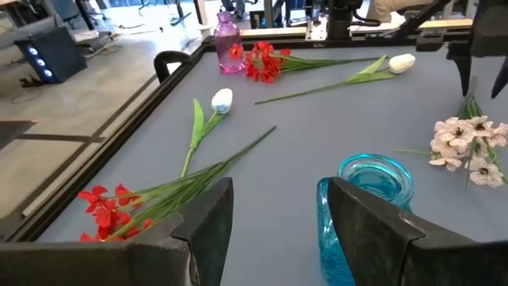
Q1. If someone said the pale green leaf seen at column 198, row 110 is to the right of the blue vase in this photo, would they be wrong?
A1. yes

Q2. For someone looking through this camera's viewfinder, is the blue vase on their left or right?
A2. right

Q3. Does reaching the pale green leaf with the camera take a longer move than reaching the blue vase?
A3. yes

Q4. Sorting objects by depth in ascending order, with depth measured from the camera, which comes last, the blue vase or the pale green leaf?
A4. the pale green leaf

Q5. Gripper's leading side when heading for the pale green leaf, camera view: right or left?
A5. left

